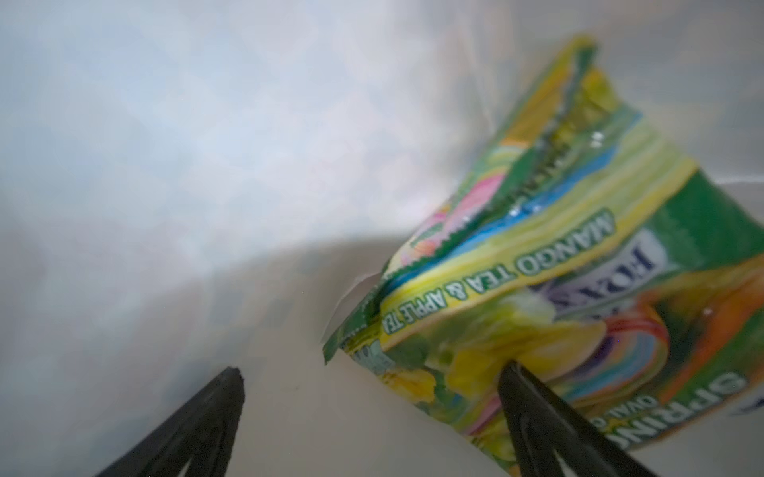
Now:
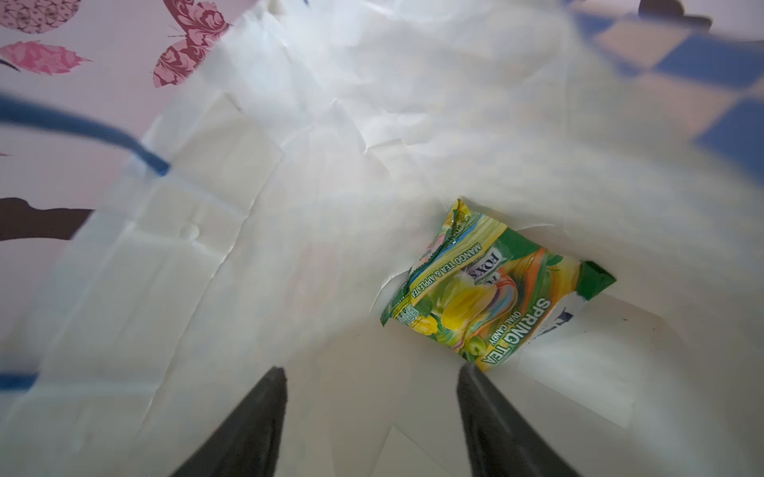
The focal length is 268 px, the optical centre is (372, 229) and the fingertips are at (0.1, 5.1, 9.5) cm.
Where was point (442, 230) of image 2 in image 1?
[493, 164]
